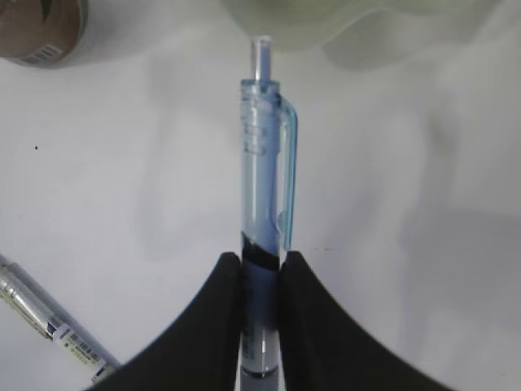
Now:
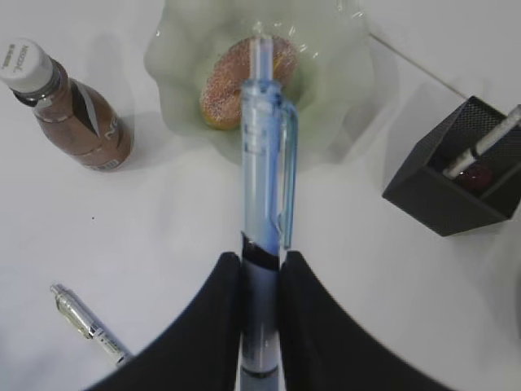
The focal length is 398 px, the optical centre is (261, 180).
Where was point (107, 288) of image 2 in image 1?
[70, 262]
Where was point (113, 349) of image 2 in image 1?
[84, 359]
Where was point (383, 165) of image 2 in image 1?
out of view
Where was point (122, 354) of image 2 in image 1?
[101, 364]
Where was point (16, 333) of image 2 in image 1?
out of view
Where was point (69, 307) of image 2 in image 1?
[12, 293]
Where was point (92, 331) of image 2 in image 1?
[51, 329]
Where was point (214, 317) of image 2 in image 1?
on the gripper
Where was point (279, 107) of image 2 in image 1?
moved
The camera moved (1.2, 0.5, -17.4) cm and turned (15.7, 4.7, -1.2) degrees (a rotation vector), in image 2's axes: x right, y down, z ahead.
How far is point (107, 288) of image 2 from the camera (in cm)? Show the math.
In image 1: (70, 262)
Lens distortion: small
Corrected for the turn = (70, 262) rotated by (-15.7, -4.7, 1.2) degrees = (2, 388)
Disparity in x = 2 − 107 = -105 px
Pixels from centre = 2 − 261 = -259 px
Depth = (focal length × move right − pixels from centre × move ahead) ÷ disparity = (398 × 1.2 − (-259) × (-17.4)) ÷ (-105) = (477.6 − 4506.6) ÷ (-105) = -4029 ÷ (-105) = 38.4 cm
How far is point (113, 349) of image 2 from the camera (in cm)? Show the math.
In image 1: (84, 359)
Lens distortion: small
Corrected for the turn = (84, 359) rotated by (-15.7, -4.7, 1.2) degrees = (-2, 521)
Disparity in y = 521 − 349 = 172 px
Pixels from centre = 521 − 180 = 341 px
Depth = (focal length × move down − pixels from centre × move ahead) ÷ disparity = (398 × 0.5 − 341 × (-17.4)) ÷ 172 = (199 − (-5933.4)) ÷ 172 = 6132.4 ÷ 172 = 35.7 cm
